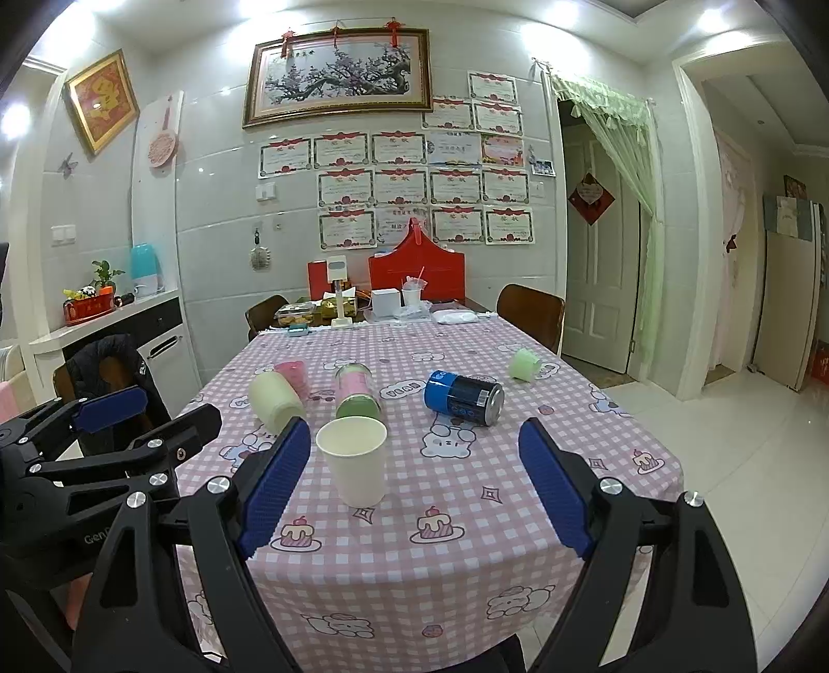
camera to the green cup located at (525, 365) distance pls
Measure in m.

That's 0.573m.

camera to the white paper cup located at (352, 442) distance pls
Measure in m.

That's 0.341m.

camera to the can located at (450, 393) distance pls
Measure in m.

That's 0.467m.

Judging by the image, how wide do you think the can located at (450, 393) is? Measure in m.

About 0.060m, judging by the image.

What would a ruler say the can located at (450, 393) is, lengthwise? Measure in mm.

close to 120mm

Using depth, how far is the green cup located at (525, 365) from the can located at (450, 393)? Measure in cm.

Roughly 19.0cm.

